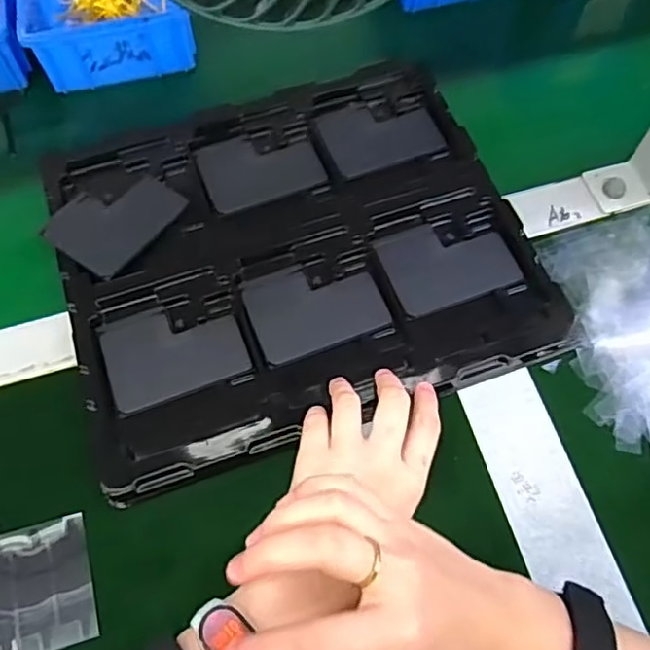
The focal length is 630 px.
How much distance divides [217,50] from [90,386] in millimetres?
335

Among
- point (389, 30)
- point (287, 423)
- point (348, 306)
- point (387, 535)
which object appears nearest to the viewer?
point (387, 535)

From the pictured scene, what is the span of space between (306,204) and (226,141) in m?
0.091

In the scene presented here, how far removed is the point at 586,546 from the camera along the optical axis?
0.377 meters

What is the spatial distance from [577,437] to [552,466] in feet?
0.090

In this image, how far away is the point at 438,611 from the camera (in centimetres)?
26.3

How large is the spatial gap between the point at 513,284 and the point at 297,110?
8.98 inches

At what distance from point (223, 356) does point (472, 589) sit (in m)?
0.213

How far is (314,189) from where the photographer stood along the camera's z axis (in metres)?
0.482

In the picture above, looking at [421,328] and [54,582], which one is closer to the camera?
[54,582]

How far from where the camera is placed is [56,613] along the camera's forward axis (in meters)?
0.361

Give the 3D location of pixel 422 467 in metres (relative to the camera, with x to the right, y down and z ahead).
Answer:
(0.054, 0.079, 0.346)

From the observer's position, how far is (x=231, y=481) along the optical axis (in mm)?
384

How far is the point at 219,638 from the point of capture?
0.275 m

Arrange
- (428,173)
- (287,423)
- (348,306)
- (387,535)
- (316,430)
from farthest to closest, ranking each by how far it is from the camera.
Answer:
1. (428,173)
2. (348,306)
3. (287,423)
4. (316,430)
5. (387,535)

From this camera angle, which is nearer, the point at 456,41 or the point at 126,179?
the point at 126,179

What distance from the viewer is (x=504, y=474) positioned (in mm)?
398

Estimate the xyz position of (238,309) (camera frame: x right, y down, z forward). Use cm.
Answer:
(-5.9, -1.0, 43.1)

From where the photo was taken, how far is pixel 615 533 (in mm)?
381

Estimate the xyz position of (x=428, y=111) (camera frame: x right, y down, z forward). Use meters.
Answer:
(0.086, -0.177, 0.518)

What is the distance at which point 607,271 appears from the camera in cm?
46.3

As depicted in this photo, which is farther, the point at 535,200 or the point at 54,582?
the point at 535,200

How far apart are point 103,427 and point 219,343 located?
0.091 meters
